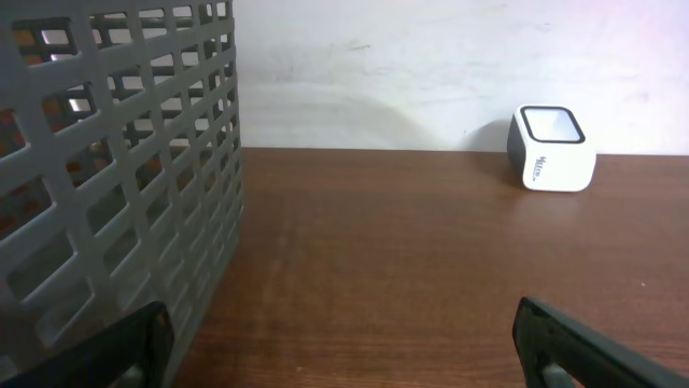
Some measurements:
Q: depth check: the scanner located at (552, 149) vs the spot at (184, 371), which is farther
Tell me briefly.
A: That would be the scanner located at (552, 149).
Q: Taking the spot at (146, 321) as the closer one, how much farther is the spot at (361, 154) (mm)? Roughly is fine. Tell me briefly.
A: Looks like 529 millimeters.
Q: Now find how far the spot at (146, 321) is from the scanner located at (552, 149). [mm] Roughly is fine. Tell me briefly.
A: Roughly 509 millimeters.
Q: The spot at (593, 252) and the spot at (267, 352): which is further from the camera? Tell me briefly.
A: That would be the spot at (593, 252).
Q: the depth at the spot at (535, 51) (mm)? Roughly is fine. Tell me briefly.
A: Estimated at 535 millimeters.
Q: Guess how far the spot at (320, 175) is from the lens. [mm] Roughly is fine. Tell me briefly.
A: Maybe 549 millimeters.
